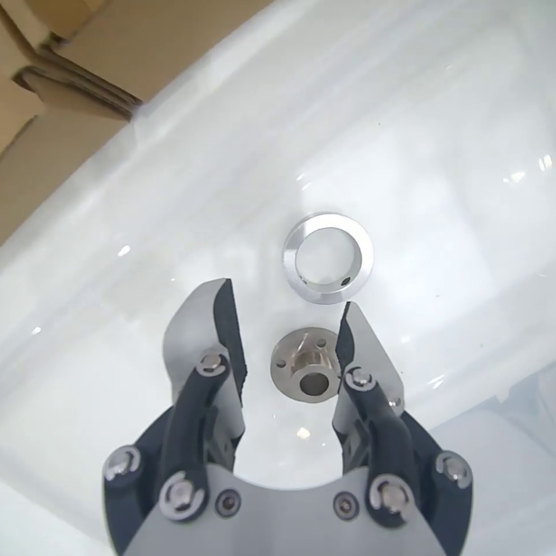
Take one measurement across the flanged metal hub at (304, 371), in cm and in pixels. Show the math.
Actual size ≈ 4.7 cm
Edge pixels: (301, 328), (307, 403)
Size in the image = √((307 − 301)² + (403 − 328)²) = 75 px
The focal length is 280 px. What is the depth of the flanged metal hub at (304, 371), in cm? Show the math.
Distance from the camera = focal length × actual size / size in the image = 280 × 4.7 / 75 = 17.5 cm
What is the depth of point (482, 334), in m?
0.186
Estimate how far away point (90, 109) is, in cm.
10.3
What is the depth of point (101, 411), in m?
0.207
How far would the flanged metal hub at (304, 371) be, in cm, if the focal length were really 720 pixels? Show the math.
Distance from the camera = focal length × actual size / size in the image = 720 × 4.7 / 75 = 45.1 cm
